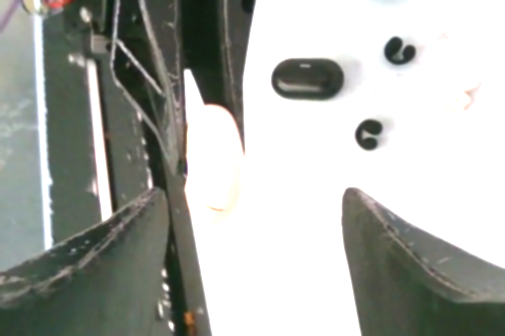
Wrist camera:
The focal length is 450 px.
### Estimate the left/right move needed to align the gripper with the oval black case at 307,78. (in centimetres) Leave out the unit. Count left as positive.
-4.8

